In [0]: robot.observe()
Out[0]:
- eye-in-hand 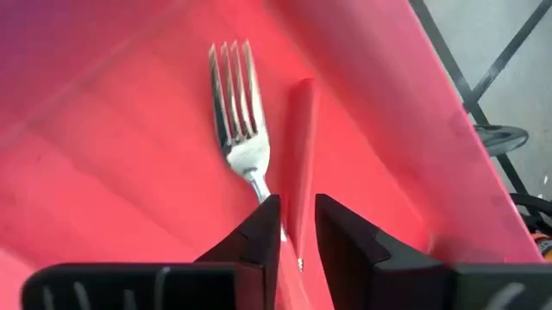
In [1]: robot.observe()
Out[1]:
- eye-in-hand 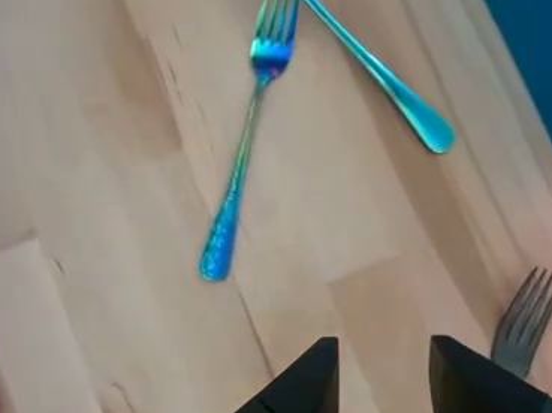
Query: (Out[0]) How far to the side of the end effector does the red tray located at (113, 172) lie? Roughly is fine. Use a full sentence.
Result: For the fingers to line up with the red tray located at (113, 172), the hand should shift 9 cm left.
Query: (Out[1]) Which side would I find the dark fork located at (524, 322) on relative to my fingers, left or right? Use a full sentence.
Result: To center on the dark fork located at (524, 322), the arm must translate right.
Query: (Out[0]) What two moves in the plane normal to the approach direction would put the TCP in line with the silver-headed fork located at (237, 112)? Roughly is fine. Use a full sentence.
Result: For a straight-on approach to the silver-headed fork located at (237, 112), shift the end effector 3 cm left and 3 cm up.
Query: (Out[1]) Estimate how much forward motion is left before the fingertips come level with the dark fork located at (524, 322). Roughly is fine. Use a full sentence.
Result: Depth-wise, along the approach, the dark fork located at (524, 322) lies in front of the fingers by 16 cm.
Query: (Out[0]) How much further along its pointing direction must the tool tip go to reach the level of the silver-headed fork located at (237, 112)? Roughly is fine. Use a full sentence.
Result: Ignoring sideways offset, the silver-headed fork located at (237, 112) is ahead of the fingertips along the tool axis by 5 cm.
